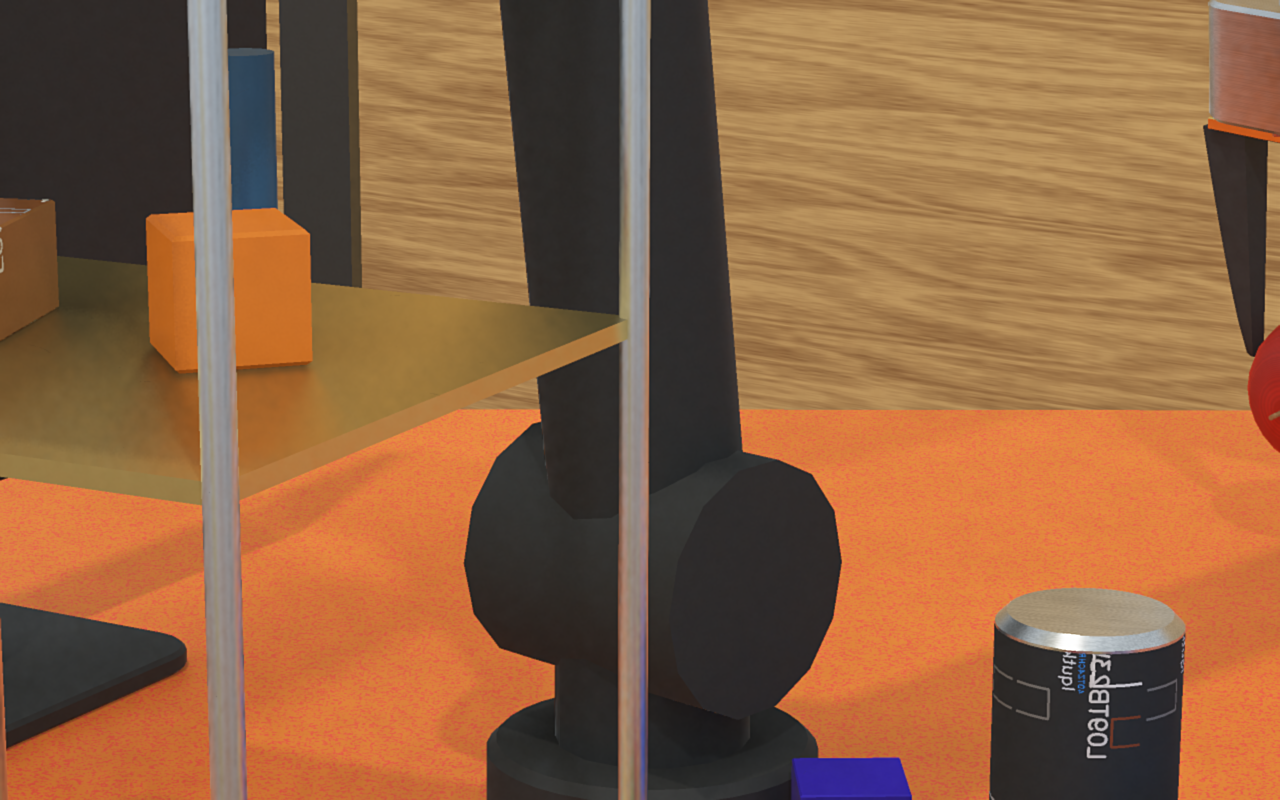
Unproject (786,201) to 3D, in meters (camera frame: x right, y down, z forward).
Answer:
(0.185, -0.251, 4.036)

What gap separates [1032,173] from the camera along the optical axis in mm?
3820

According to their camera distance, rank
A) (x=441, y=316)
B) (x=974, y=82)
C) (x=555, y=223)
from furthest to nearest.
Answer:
(x=974, y=82), (x=555, y=223), (x=441, y=316)

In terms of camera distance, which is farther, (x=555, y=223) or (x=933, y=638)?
(x=933, y=638)

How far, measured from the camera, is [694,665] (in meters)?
1.18

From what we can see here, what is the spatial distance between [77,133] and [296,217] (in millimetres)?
1450

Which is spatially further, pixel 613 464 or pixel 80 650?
pixel 80 650

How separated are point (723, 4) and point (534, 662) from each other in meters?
2.67

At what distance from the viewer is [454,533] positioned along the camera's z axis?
5.444 ft

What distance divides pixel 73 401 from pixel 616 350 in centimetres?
30.8

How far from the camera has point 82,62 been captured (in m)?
1.45

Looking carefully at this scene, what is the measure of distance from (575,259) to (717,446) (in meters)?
0.09

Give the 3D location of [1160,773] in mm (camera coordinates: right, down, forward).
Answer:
(179, 129, 1101)

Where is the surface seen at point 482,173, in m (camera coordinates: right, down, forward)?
(-0.213, -0.306, 4.321)

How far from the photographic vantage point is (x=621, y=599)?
3.383 feet

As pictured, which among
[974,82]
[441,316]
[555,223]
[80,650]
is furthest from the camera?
[974,82]

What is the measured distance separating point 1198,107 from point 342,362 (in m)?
2.84

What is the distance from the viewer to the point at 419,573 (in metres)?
1.59

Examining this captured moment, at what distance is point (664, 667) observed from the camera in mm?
1173

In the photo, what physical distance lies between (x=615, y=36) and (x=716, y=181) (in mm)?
76

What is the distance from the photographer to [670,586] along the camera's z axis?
3.806 ft

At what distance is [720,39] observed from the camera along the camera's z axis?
13.289 ft

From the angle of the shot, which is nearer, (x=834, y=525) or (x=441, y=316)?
(x=441, y=316)
